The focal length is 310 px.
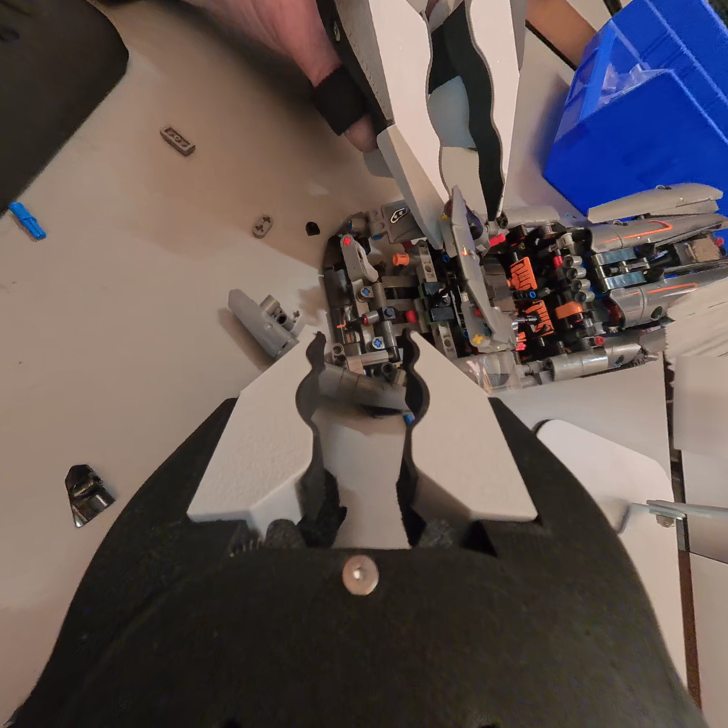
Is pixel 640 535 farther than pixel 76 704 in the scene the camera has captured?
Yes

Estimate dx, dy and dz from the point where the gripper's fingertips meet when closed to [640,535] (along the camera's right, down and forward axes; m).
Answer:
(0.216, 0.150, 0.087)

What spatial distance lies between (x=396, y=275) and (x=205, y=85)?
0.166 m

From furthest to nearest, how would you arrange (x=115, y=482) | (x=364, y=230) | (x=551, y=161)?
(x=551, y=161), (x=364, y=230), (x=115, y=482)

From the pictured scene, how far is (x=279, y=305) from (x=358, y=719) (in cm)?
15.1

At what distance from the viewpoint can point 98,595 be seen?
5.0 centimetres

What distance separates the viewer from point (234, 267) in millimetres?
172

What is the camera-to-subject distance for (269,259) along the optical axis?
18.1cm

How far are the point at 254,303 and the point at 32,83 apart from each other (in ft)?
0.442

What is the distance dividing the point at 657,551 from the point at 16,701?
1.261 ft

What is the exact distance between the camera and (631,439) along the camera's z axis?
27.3 centimetres

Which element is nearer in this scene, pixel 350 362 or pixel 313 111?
pixel 350 362

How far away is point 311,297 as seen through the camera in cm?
18.6

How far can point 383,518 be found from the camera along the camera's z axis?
0.568 feet

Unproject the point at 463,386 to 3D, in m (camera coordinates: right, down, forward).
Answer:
(0.032, 0.007, 0.098)

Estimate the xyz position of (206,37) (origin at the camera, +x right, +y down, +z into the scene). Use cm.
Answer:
(-10.1, -20.9, 19.6)

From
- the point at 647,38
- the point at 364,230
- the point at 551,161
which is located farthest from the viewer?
the point at 647,38

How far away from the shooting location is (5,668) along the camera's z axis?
0.357 ft

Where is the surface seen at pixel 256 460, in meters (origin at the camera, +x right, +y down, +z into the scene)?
(-0.026, 0.023, 0.073)

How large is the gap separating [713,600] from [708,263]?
29.4 cm

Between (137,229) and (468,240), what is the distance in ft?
0.539

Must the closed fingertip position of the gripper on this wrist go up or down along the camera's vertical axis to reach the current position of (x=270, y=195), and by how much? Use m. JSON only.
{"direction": "up", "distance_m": 0.090}

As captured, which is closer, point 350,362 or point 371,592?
point 371,592

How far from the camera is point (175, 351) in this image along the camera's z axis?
15.2 cm

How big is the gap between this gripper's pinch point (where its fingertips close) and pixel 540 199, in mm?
271

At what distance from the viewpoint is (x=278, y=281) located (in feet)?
0.591

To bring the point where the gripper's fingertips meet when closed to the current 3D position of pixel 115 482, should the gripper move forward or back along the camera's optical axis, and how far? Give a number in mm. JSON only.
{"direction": "back", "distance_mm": 20}
